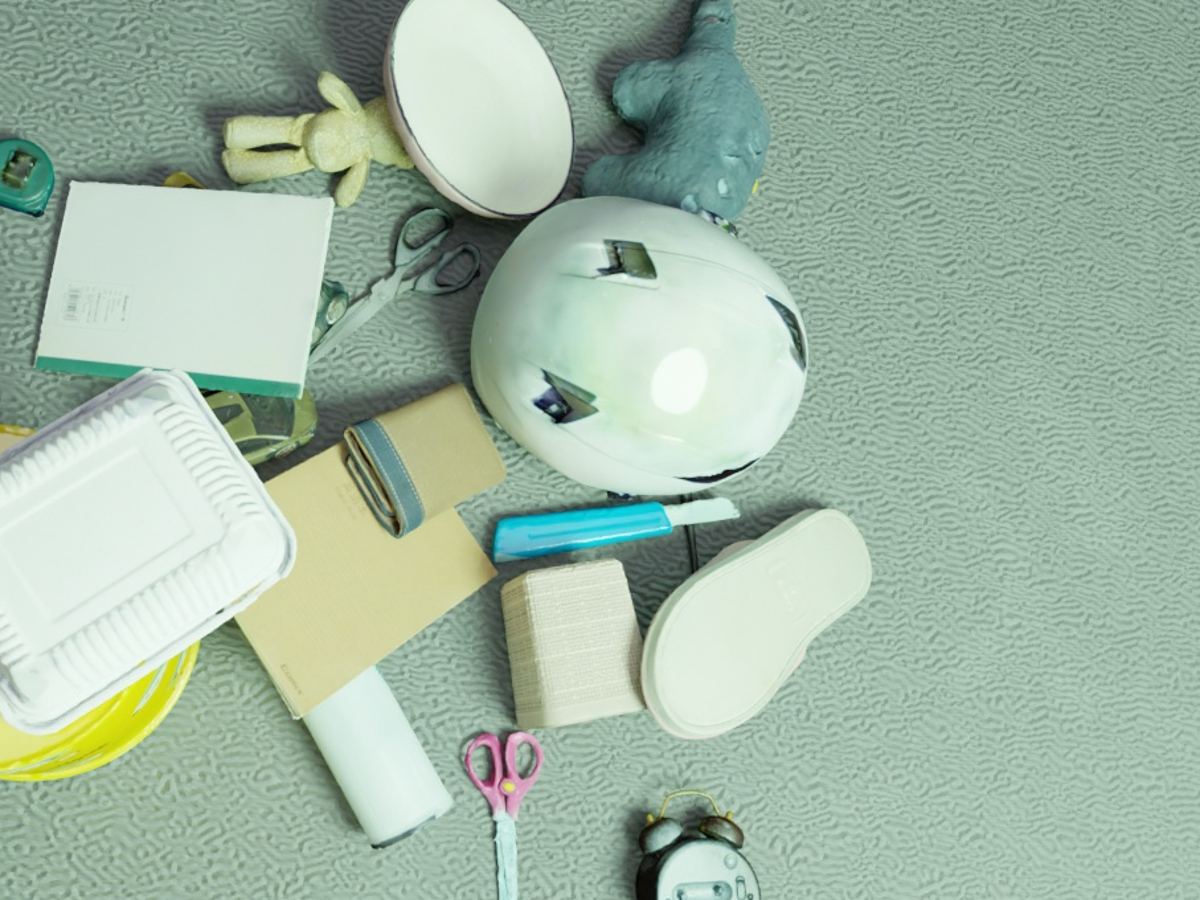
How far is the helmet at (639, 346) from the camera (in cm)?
88.0
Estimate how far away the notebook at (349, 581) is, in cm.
87.0
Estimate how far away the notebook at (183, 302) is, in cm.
88.7
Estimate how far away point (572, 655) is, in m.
0.854
